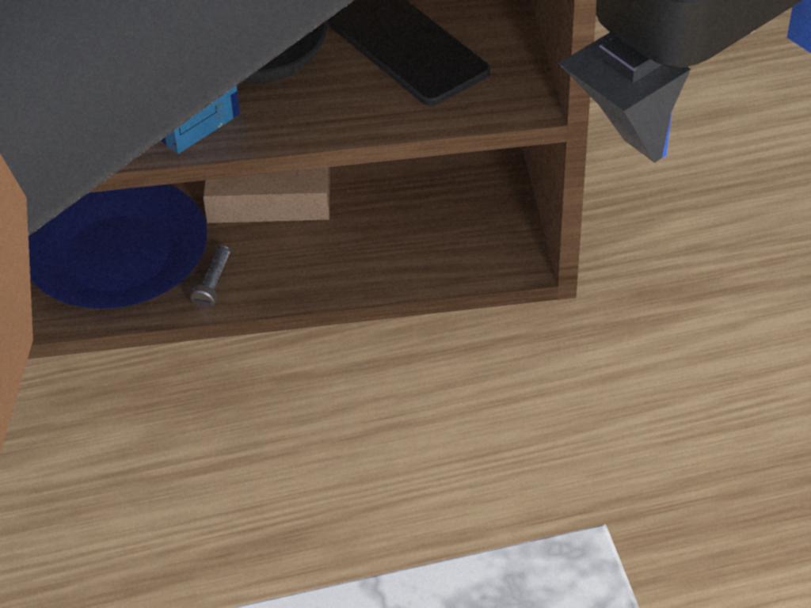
Tell which is farther away: the spot at pixel column 527, row 441 or the spot at pixel column 44, row 4. The spot at pixel column 527, row 441 is further away.
Check which of the spot at pixel column 261, row 14 and the spot at pixel column 245, row 87 is farther from the camera. The farther one is the spot at pixel column 245, row 87.
From the camera's point of view, which is nearer: the spot at pixel column 249, row 279 or the spot at pixel column 238, row 66? It's the spot at pixel column 238, row 66.
Please report the distance between the lens and the spot at pixel column 378, row 338. Roughly is fine. Its depth is about 5 ft.
How long would a straight line from the spot at pixel column 238, row 66 to the spot at pixel column 245, row 87 be? Roughly is fine. Roughly 4 ft.
